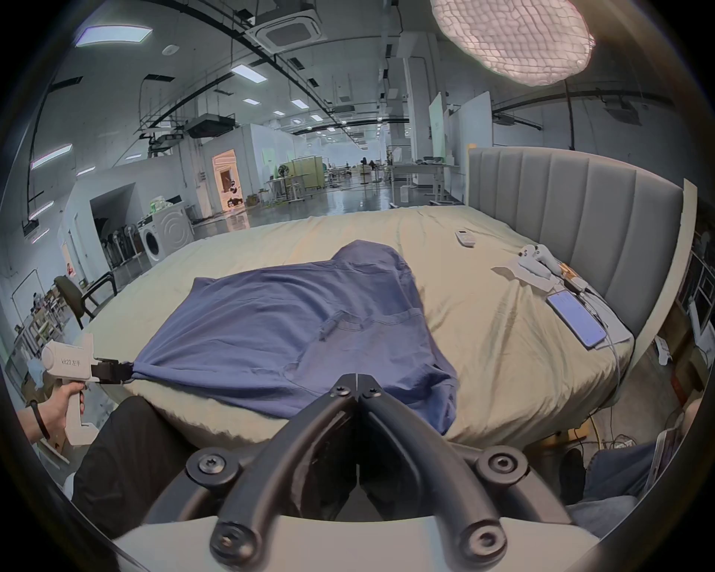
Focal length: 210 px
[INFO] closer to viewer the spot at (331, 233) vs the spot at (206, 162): The spot at (331, 233)
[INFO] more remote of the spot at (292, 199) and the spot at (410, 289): The spot at (292, 199)
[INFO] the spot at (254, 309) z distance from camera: 428 mm
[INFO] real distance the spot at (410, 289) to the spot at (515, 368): 242 mm
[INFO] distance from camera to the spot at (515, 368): 240 mm
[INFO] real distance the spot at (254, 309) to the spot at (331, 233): 509 mm
